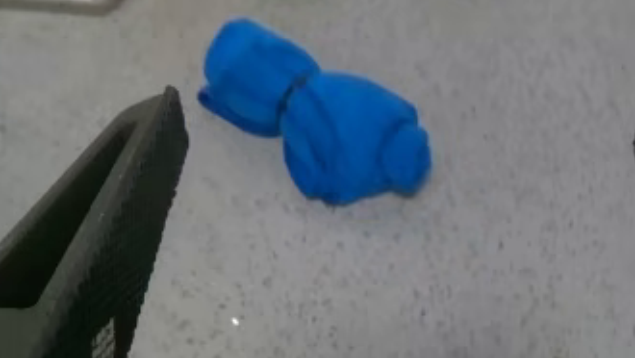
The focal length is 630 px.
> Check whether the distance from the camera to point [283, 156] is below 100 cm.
yes
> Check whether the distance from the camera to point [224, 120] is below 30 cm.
no
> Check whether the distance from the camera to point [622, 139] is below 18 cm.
no
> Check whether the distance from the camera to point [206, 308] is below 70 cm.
yes
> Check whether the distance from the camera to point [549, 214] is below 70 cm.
yes
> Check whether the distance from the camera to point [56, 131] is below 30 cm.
no
